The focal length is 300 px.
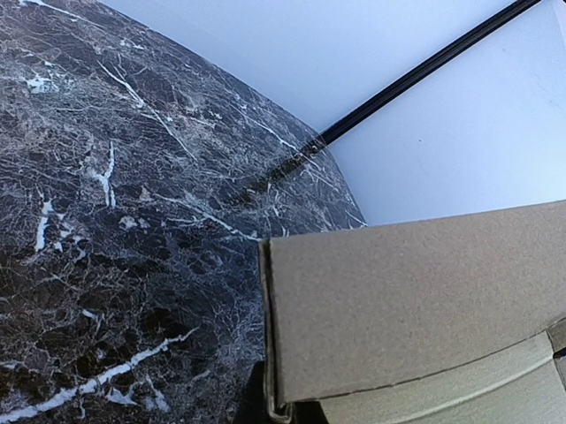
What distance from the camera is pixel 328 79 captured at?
0.701 meters

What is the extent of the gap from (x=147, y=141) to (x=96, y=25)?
20.8 centimetres

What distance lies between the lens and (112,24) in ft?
1.080

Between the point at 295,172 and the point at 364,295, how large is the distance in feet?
1.553

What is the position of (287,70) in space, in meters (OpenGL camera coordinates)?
(0.028, 0.325, -0.638)

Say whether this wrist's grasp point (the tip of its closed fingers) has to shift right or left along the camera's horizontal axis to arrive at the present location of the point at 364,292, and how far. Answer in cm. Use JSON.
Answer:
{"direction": "right", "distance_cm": 2.0}

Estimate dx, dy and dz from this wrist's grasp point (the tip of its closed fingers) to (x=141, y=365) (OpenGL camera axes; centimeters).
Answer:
(-9.0, -4.5, -7.6)

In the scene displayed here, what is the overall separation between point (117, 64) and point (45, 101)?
0.130m

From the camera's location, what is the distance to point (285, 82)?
670 mm

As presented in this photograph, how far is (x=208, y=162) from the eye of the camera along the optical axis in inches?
13.66

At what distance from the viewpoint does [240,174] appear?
0.392 metres

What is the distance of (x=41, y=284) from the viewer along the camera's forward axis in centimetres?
14.2

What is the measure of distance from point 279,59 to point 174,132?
387 mm

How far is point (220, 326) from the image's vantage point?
23.9cm

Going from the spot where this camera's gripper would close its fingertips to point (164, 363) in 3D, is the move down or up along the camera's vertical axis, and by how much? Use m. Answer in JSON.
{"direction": "down", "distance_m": 0.049}

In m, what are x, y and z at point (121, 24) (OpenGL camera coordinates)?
(-0.226, 0.278, -0.346)

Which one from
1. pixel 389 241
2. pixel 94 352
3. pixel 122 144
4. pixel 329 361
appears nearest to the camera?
pixel 329 361

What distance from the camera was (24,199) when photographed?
15.5 centimetres

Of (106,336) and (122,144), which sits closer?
(106,336)

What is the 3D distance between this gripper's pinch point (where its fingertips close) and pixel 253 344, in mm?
175

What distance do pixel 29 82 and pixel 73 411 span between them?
0.855 feet

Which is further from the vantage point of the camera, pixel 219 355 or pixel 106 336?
pixel 219 355

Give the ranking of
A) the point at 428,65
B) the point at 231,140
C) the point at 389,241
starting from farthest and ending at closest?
the point at 428,65, the point at 231,140, the point at 389,241

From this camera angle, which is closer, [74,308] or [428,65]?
[74,308]

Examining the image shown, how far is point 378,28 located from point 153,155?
60.6cm

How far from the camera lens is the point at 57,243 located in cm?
16.4

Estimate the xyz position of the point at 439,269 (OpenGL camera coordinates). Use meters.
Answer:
(0.047, -0.016, -0.077)
